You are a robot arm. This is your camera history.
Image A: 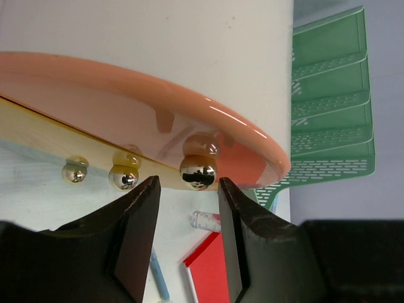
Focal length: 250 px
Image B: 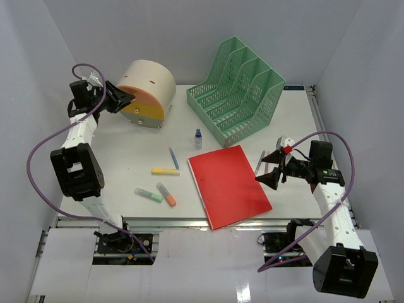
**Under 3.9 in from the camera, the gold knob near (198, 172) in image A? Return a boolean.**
False

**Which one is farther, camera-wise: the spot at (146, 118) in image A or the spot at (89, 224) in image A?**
The spot at (146, 118) in image A.

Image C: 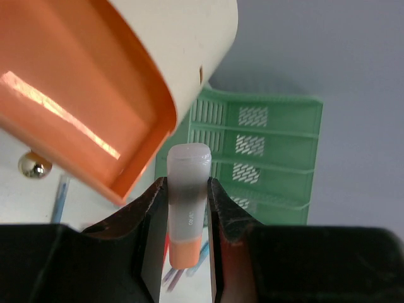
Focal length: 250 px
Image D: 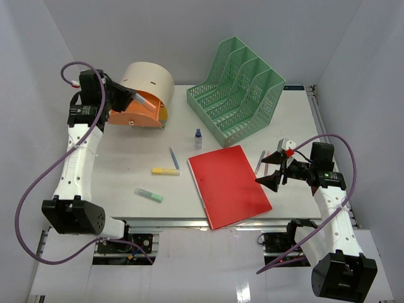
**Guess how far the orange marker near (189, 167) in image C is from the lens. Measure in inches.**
Approximately 5.3 in.

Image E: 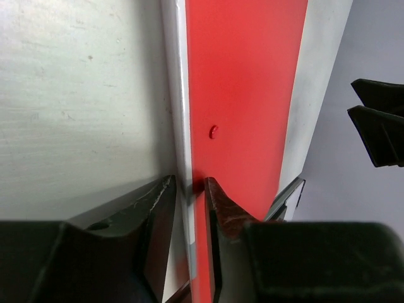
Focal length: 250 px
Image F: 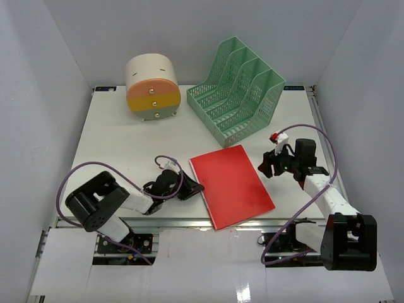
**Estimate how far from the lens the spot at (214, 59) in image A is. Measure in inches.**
Approximately 4.1 in.

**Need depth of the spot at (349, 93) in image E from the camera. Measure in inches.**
Approximately 23.7 in.

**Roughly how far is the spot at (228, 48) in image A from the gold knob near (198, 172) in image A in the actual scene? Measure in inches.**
Approximately 2.6 in.

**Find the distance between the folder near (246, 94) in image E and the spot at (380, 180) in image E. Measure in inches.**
Approximately 23.2 in.

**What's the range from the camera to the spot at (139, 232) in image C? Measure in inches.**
Approximately 2.9 in.

